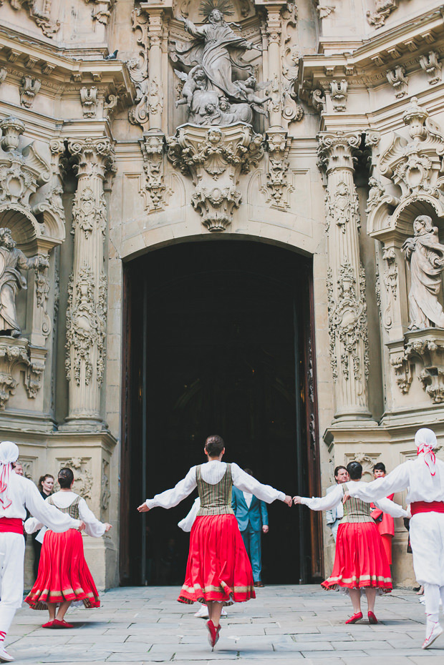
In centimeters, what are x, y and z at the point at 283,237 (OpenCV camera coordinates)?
(109, -168, 1493)

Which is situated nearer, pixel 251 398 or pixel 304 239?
pixel 304 239

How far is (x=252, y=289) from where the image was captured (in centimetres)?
2095

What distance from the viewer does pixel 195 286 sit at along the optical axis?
795 inches

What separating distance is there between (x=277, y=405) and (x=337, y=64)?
37.8 ft

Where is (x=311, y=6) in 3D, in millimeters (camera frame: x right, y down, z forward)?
(1689, -6178, 16109)

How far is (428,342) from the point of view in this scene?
12.7 m

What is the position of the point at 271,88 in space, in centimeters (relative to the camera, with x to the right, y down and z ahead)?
(91, -449, 1560)

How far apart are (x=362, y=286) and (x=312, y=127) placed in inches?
132

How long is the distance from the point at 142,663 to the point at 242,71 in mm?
12246

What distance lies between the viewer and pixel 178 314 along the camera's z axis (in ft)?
75.9

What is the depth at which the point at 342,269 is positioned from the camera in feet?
46.0

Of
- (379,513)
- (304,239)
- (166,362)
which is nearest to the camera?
(379,513)

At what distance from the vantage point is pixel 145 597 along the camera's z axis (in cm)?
1165

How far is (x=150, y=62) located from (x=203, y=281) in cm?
548

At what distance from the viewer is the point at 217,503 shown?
24.5 ft

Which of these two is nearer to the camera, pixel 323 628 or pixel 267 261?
pixel 323 628

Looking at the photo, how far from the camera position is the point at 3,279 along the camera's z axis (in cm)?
1312

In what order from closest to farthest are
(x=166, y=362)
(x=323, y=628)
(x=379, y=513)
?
(x=323, y=628), (x=379, y=513), (x=166, y=362)

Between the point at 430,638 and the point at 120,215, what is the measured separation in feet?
33.4

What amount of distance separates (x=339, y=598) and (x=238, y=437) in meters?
12.9

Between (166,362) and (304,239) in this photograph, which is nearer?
(304,239)

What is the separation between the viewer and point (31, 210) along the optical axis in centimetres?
1395
